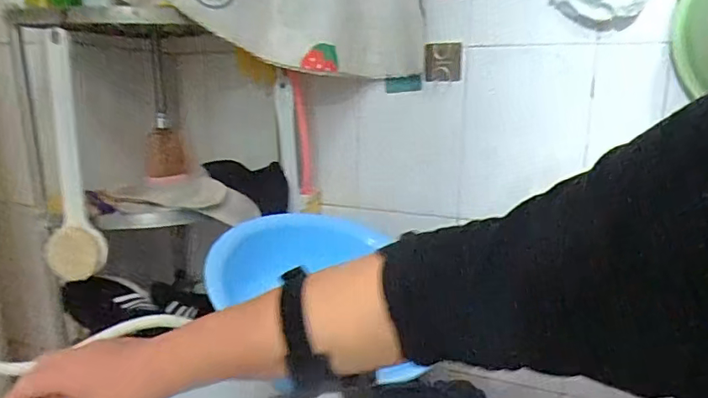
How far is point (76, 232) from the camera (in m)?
0.75
